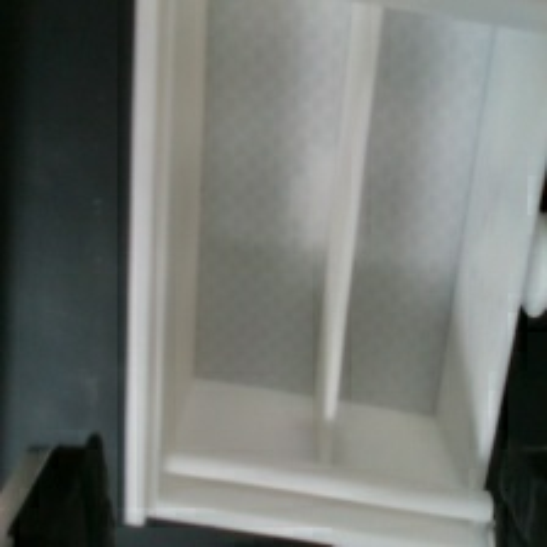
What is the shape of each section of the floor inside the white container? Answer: A long rectangle
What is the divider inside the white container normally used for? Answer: It is normally used to separate the contents into different sections.
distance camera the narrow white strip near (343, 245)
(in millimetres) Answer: 159 millimetres
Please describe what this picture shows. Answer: The picture shows an empty white, drawer-like container with a central divider and a patterned grey base, set against dark surroundings.
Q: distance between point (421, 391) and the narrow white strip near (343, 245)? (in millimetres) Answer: 73 millimetres
